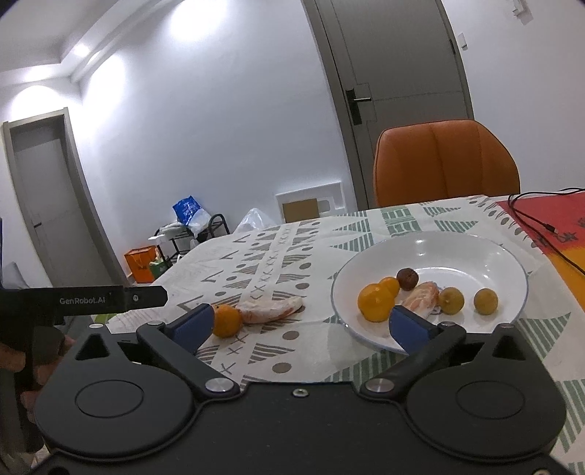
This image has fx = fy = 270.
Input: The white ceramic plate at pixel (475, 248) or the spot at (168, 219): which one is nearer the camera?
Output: the white ceramic plate at pixel (475, 248)
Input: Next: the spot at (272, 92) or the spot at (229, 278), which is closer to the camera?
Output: the spot at (229, 278)
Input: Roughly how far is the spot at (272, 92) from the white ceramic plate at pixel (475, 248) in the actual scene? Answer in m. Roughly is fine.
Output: 1.7 m
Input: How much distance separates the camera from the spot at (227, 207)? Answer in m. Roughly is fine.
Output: 2.0 m
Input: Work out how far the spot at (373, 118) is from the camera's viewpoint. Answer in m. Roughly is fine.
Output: 1.5 m
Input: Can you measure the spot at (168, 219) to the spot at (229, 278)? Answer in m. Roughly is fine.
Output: 2.0 m
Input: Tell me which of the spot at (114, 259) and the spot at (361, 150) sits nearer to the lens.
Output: the spot at (361, 150)
